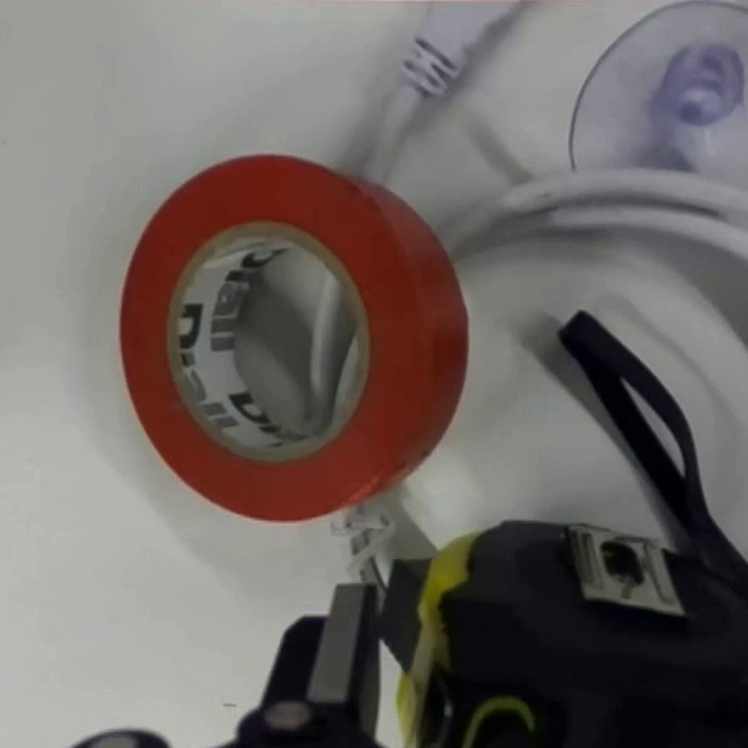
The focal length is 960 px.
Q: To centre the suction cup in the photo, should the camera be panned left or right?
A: right
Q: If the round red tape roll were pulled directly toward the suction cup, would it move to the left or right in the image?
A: right
